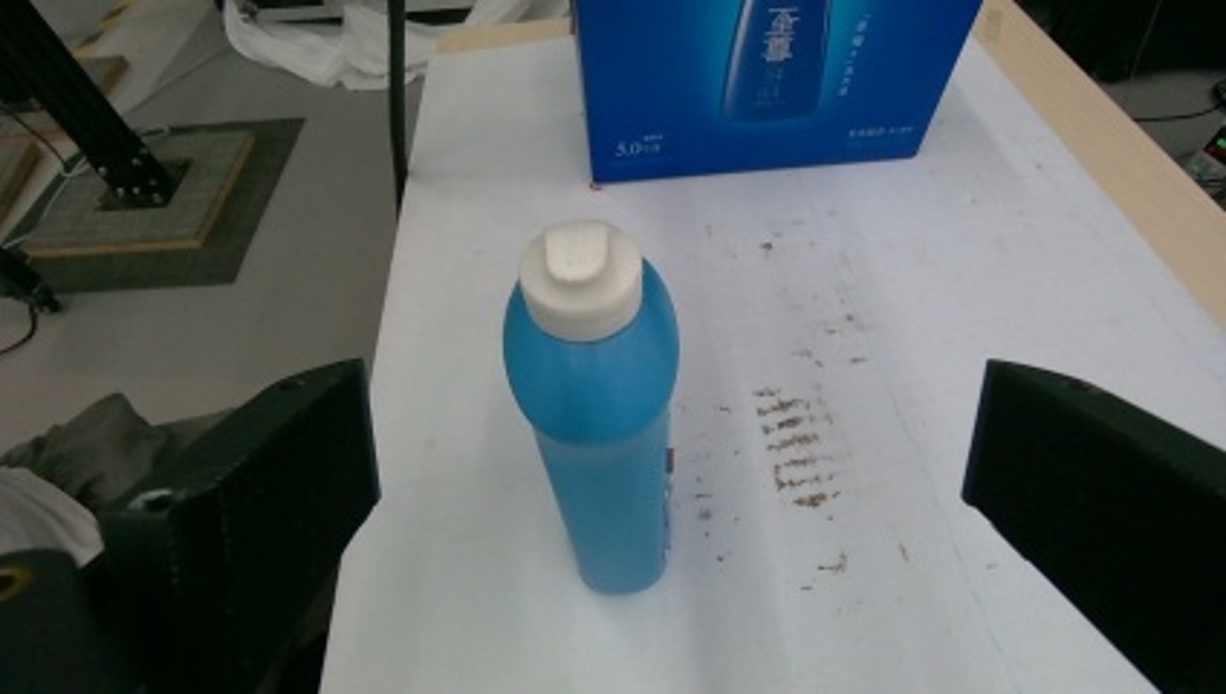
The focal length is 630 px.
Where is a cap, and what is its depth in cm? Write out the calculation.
Pixel: (579, 267)
Endpoints: (521, 280), (640, 280)
Size in pixels = 640 - 521 = 119 px
True size ≈ 3.0 cm
Depth = focal length * true size / size in pixels = 630 * 3.0 / 119 = 15.9 cm
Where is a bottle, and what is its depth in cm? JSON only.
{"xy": [588, 328], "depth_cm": 16.2}
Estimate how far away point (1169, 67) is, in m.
1.578
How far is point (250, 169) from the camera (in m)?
1.612
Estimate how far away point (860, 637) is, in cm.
27.8
